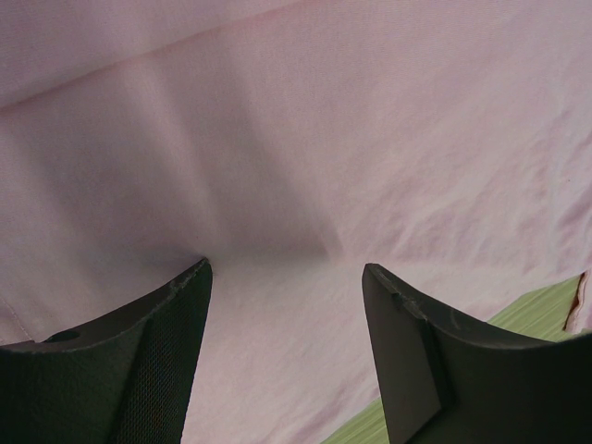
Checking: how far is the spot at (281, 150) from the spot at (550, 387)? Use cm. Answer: 11.8 cm
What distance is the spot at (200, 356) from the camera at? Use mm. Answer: 166 mm
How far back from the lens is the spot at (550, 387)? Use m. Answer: 0.048 m
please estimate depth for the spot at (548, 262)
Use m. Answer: 0.281 m
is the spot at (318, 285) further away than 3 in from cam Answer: Yes
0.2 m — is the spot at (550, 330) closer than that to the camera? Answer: No
